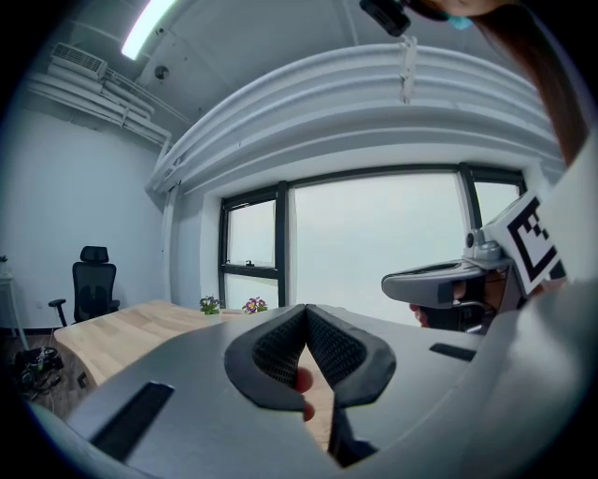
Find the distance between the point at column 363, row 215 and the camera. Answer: 110.3 centimeters
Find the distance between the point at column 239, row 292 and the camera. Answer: 153.9 centimeters
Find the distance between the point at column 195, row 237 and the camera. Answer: 146.0 centimeters
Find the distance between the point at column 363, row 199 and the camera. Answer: 110.7 centimeters
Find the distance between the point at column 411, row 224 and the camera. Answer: 94.4 centimeters
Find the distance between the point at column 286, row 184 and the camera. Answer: 133.2 centimeters
